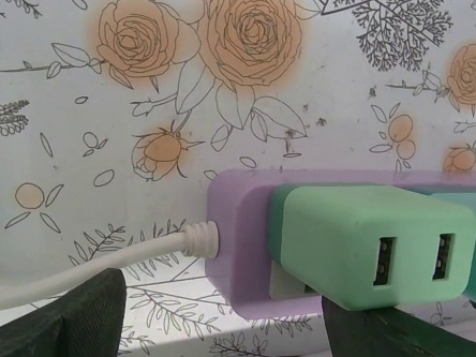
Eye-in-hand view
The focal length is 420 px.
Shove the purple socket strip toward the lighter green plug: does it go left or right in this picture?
Right.

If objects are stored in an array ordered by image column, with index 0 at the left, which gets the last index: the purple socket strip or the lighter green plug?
The lighter green plug.

